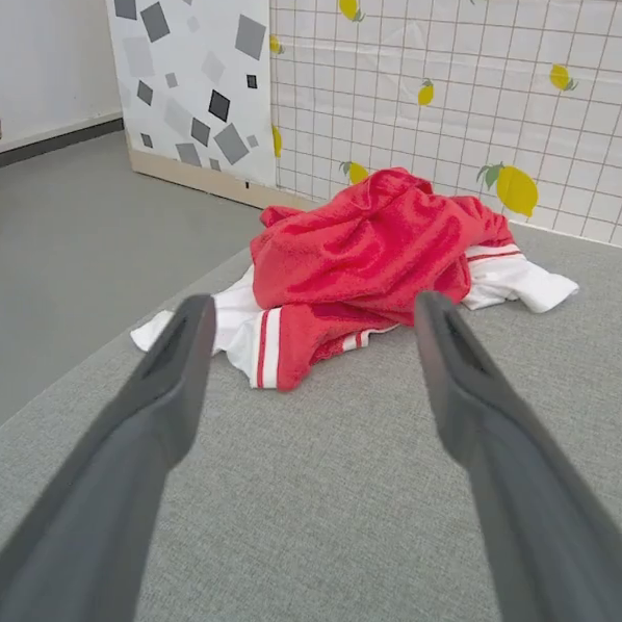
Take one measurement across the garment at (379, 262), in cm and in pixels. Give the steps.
True size ≈ 10.3 cm
Edge pixels: (356, 185), (398, 327)
Apparent size = √((398 − 356)² + (327 − 185)²) = 148 px
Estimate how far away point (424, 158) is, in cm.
104.7
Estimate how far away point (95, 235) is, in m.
1.30
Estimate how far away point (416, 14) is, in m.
0.93
